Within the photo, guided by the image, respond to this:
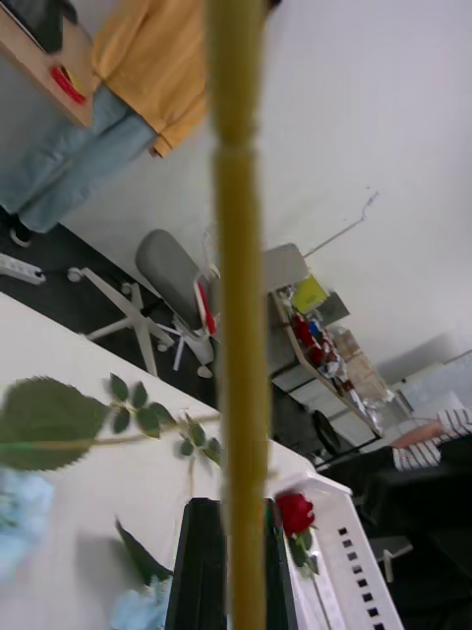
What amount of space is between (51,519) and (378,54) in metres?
2.201

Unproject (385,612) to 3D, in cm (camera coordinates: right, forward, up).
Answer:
(30.4, 76.3, -59.6)

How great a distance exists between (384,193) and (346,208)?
0.821 feet

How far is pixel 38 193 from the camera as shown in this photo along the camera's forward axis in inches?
67.69

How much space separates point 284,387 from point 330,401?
24.61 inches

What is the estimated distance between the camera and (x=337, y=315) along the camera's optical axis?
9.290 ft

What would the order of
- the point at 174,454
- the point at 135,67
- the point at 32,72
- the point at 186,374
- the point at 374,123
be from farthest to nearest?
1. the point at 186,374
2. the point at 374,123
3. the point at 135,67
4. the point at 32,72
5. the point at 174,454

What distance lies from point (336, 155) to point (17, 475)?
86.70 inches

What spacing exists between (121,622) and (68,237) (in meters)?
1.984

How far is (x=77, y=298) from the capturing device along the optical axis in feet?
6.068

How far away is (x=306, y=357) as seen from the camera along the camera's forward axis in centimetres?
211.0

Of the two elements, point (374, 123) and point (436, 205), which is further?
point (436, 205)

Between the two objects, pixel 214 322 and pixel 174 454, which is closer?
pixel 174 454

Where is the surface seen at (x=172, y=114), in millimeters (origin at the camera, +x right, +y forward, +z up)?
(-253, 1583, 829)

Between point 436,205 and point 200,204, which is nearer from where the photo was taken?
point 200,204

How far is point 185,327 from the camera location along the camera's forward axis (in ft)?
5.870

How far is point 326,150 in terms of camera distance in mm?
2095

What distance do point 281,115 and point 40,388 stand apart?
6.396 feet

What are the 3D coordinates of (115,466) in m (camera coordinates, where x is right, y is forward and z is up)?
(-0.154, 0.499, -0.197)

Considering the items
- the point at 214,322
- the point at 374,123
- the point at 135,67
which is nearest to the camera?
the point at 135,67

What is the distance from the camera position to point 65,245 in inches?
78.79

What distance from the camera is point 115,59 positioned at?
52.77 inches

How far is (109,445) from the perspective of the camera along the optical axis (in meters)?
0.510
